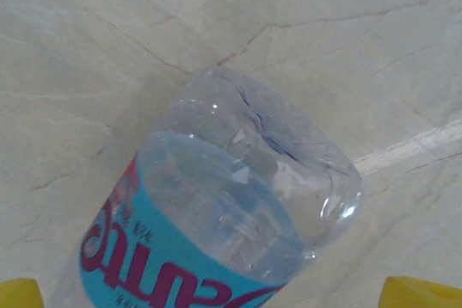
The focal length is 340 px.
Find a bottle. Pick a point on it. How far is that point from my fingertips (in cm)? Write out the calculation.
Where the fingertips would meet: at (210, 295), depth ~ 9.3 cm
Bottle: at (232, 194), depth ~ 9.2 cm
Ahead = object depth - fingertip depth = 9.2 - 9.3 = -0.1 cm
Right of the fingertips ~ 0.6 cm
Down from the fingertips ~ -2.8 cm
Distance = sqrt(ahead**2 + right**2 + down**2) = sqrt((-0.1)**2 + 0.6**2 + (-2.8)**2) = 2.9 cm
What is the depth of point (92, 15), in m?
0.138
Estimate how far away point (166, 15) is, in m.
0.136
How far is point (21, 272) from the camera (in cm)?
19.7
